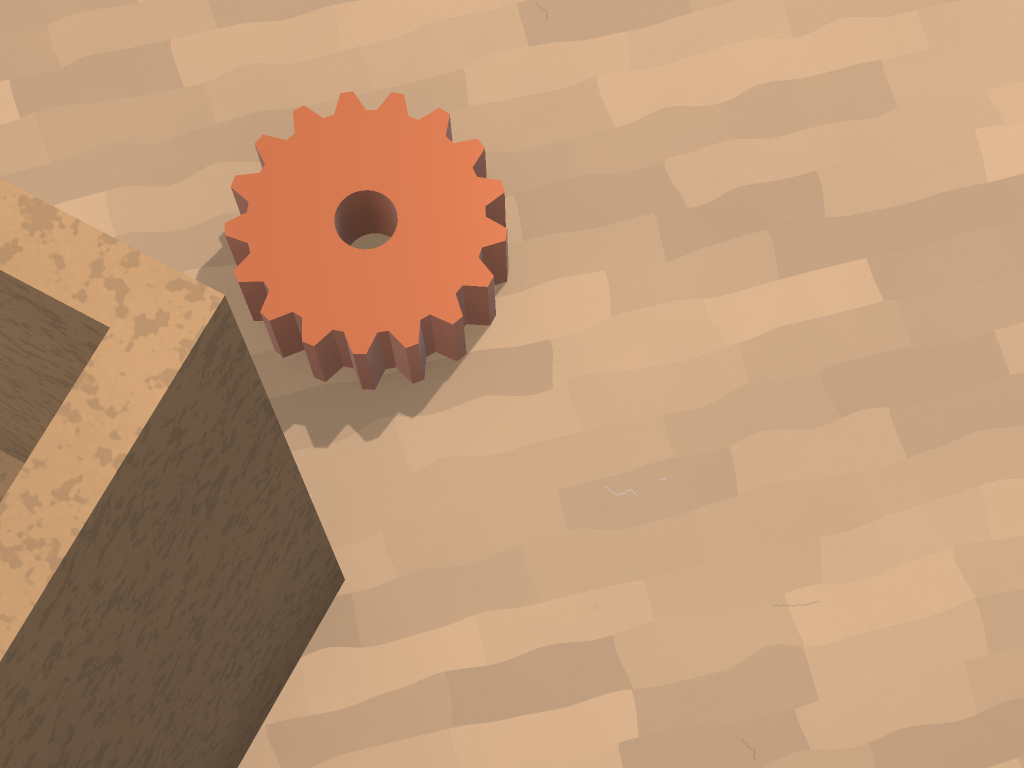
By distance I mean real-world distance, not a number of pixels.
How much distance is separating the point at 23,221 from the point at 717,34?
22.8 centimetres

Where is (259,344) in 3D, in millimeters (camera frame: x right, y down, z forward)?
(-53, -8, 435)

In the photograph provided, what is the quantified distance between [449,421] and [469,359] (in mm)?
14

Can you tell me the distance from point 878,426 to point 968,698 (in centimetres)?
5.8

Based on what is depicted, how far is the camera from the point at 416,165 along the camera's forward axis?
0.42 m

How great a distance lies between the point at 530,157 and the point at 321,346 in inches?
2.66

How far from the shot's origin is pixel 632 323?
435 mm

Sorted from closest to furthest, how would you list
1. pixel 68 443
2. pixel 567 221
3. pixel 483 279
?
pixel 68 443 < pixel 483 279 < pixel 567 221

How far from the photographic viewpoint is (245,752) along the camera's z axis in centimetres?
40.9

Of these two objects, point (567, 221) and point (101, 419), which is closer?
point (101, 419)

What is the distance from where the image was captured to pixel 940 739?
40.9 centimetres

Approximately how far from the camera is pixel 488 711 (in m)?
0.41

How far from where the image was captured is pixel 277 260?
1.361ft

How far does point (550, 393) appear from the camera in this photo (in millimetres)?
431

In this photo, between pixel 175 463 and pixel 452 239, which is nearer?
pixel 175 463

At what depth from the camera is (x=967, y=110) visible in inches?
17.66

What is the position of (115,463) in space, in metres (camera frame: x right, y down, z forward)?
(-0.048, 0.010, 0.251)
